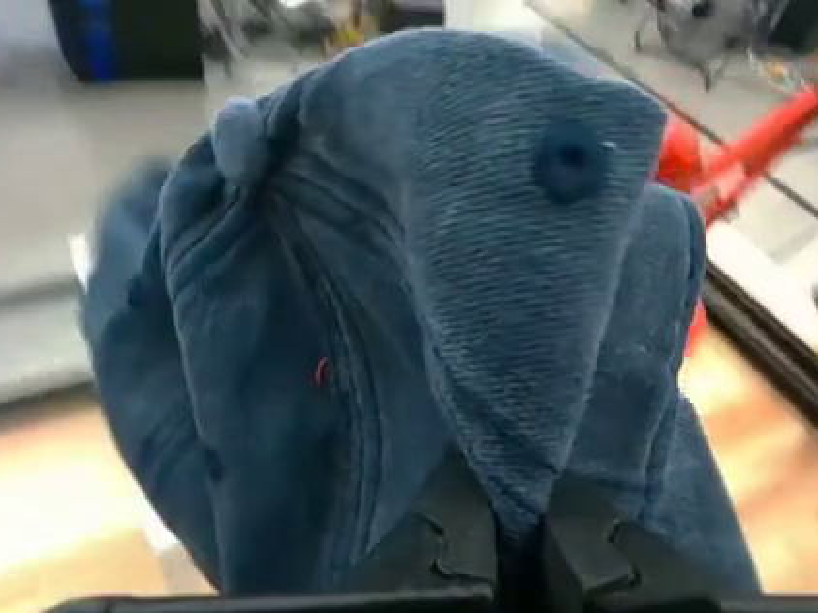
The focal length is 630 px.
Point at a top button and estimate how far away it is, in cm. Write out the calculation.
Pixel: (568, 165)
Edges: (570, 121), (570, 202)
Apparent size = 202 - 121 = 81 px
Real size ≈ 1.1 cm
Depth = focal length · real size / apparent size = 630 · 1.1 / 81 = 8.6 cm
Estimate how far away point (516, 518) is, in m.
0.080
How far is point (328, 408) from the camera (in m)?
0.116
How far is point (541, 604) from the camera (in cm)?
7.8
